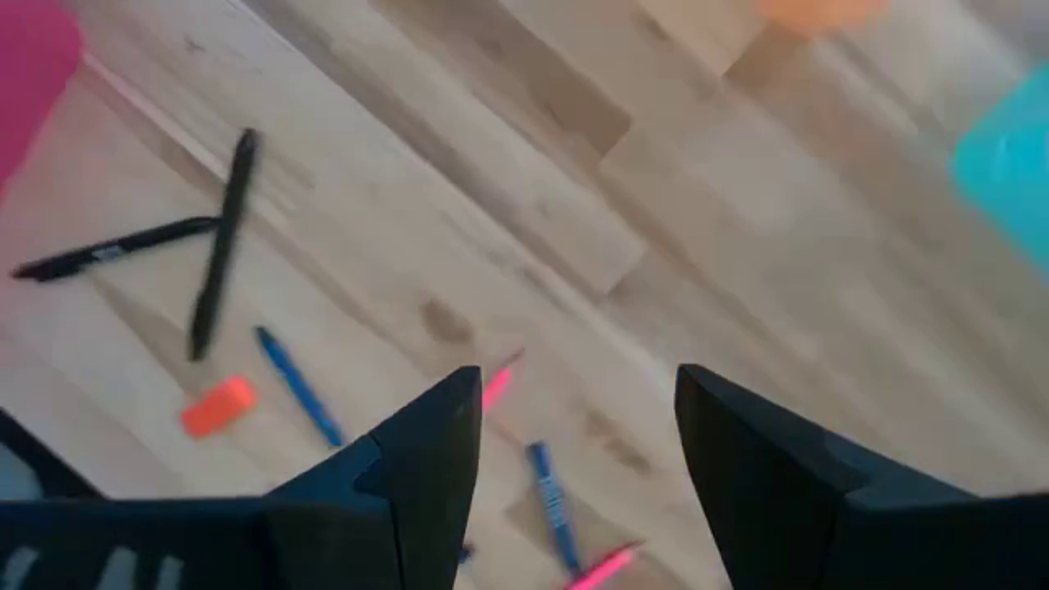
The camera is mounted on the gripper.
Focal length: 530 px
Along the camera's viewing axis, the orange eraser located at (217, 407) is 0.325 m out.
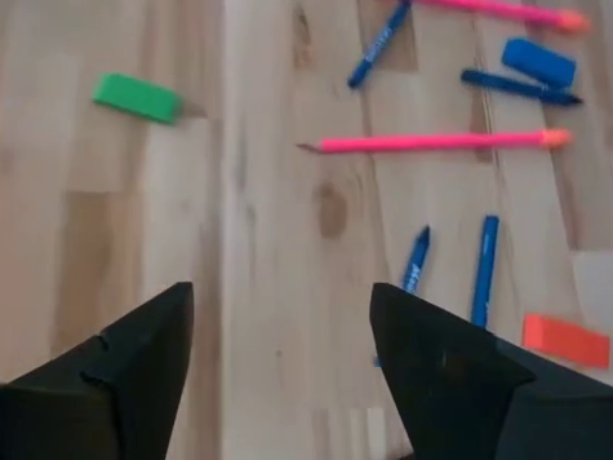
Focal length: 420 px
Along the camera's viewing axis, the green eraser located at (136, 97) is 0.248 m out.
